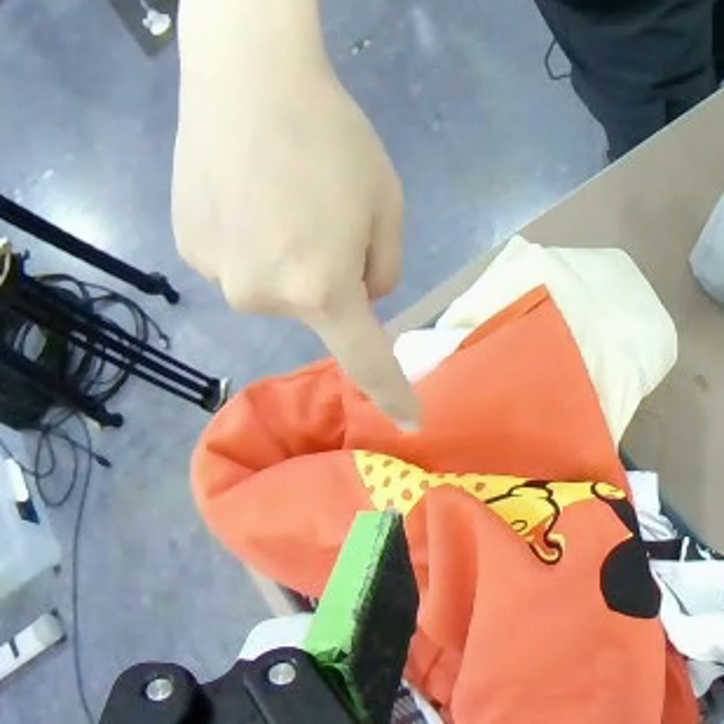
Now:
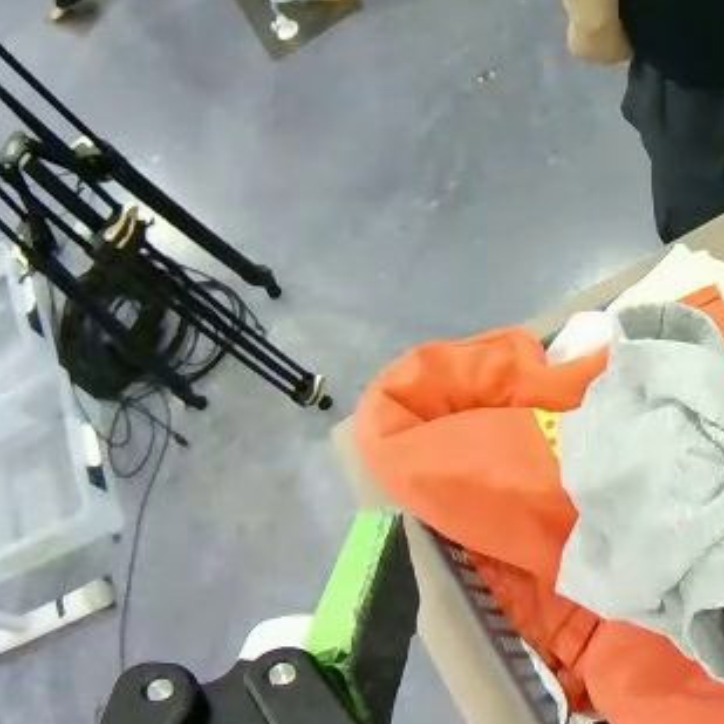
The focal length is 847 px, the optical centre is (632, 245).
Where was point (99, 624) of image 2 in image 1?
[54, 659]
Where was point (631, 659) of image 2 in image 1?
[496, 699]
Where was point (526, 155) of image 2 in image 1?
[408, 124]
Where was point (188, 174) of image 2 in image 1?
[77, 187]
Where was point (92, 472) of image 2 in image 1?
[22, 507]
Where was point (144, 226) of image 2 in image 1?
[20, 260]
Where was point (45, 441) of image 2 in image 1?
out of view
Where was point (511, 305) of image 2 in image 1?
[409, 281]
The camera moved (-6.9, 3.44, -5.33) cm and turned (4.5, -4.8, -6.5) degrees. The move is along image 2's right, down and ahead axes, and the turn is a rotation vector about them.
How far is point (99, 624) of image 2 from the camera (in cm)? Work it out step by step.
Same point in image 1: (54, 659)
Lens distortion: too large to triangulate
Estimated depth ≈ 139.8 cm
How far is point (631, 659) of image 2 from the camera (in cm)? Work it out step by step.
Same point in image 1: (496, 699)
Lens distortion: too large to triangulate
Estimated depth ≈ 44.3 cm
